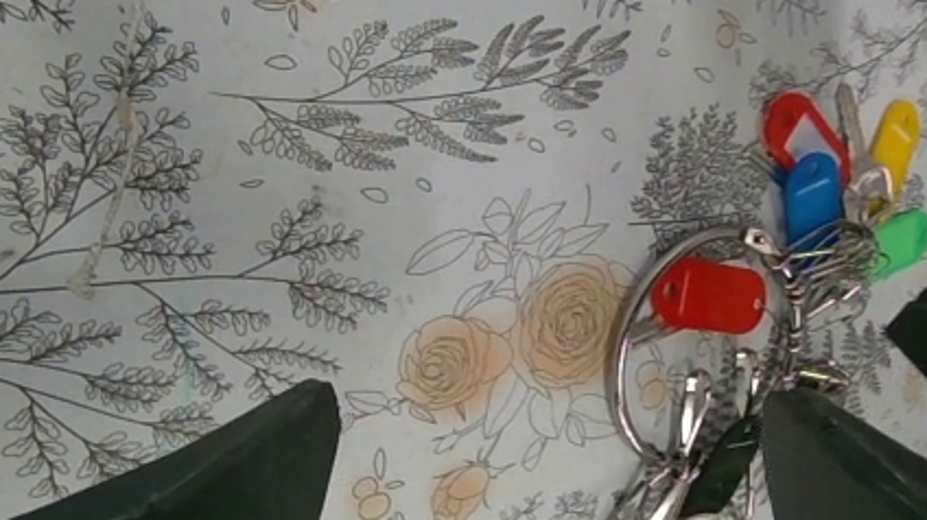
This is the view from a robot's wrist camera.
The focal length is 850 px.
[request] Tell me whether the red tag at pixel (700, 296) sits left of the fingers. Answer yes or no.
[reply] No
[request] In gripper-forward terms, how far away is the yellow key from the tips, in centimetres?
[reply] 17 cm
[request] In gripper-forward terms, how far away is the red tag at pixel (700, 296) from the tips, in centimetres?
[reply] 9 cm
